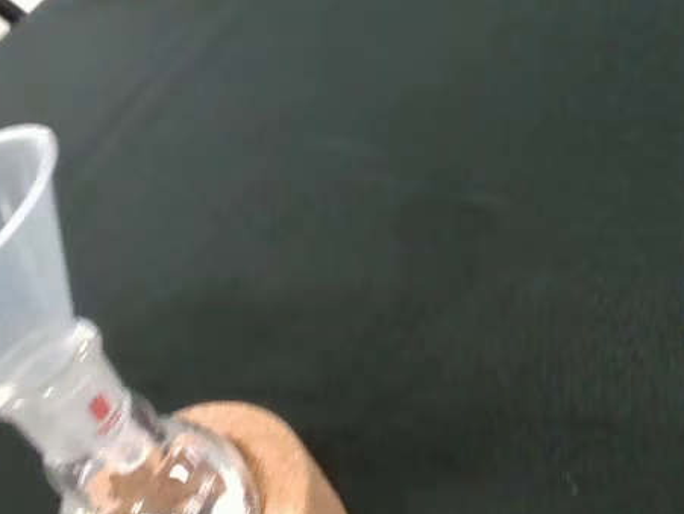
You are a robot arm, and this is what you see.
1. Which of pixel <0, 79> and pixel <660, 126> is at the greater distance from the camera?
pixel <0, 79>
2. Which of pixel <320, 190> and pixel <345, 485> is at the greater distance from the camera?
pixel <320, 190>
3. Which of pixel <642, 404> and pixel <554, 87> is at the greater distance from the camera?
pixel <554, 87>
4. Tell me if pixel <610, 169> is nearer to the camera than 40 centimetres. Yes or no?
yes
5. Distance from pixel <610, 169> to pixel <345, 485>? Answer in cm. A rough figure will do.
around 14 centimetres
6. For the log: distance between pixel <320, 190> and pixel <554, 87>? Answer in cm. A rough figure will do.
around 10 centimetres
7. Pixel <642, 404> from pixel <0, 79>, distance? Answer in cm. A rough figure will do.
around 55 centimetres
